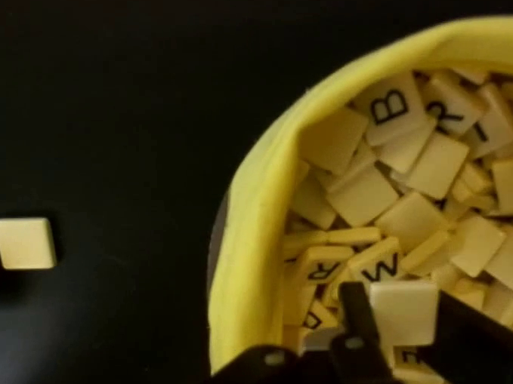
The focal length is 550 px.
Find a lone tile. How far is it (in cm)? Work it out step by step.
Pixel: (25, 244)
Endpoints: (24, 218), (25, 270)
Apparent size = √((25 - 24)² + (270 - 218)²) = 52 px
Actual size ≈ 1.9 cm
Distance from the camera = focal length · actual size / apparent size = 550 · 1.9 / 52 = 20.1 cm
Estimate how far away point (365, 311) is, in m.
0.15
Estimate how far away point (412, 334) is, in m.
0.15
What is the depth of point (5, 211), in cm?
19.9
